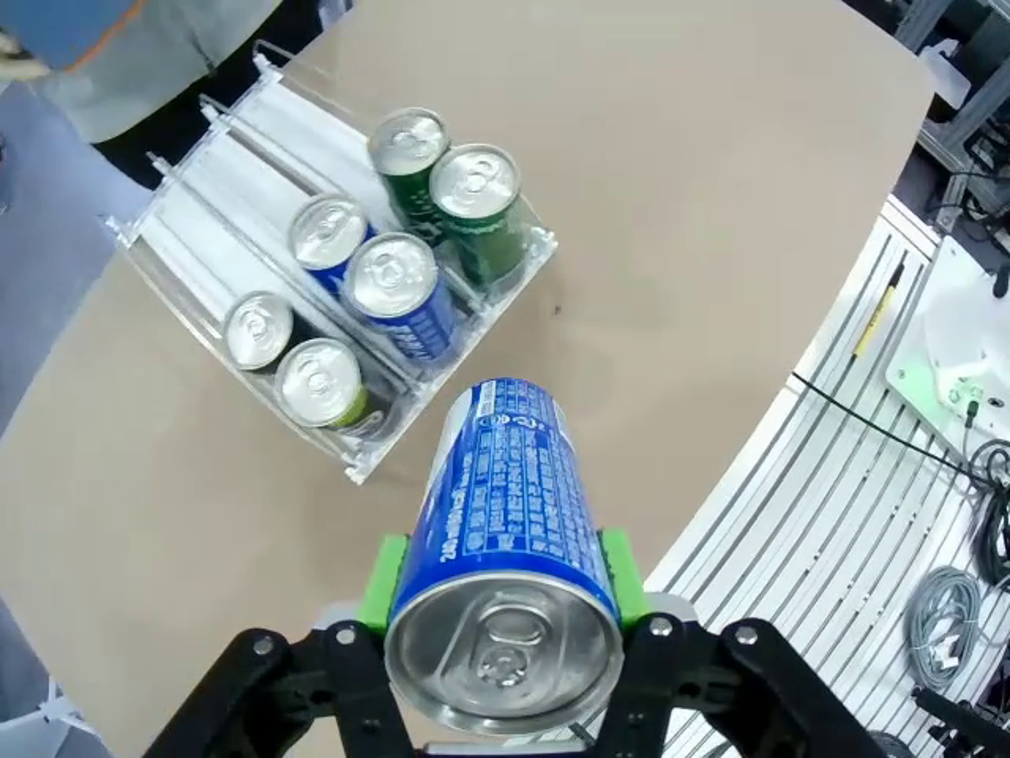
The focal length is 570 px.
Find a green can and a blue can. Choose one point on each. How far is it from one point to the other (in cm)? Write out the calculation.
Green can: pixel (407, 142), depth ≈ 33.1 cm
Blue can: pixel (502, 640), depth ≈ 10.3 cm
Gap in the image plane ≈ 20.9 cm
Depth gap = 33.1 - 10.3 = 22.8 cm
Distance = √(gap in the image plane² + depth gap²) = √(20.9² + 22.8²) = 30.9 cm
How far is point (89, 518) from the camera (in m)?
0.44
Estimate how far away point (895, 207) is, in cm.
59.9
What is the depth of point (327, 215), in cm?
32.5
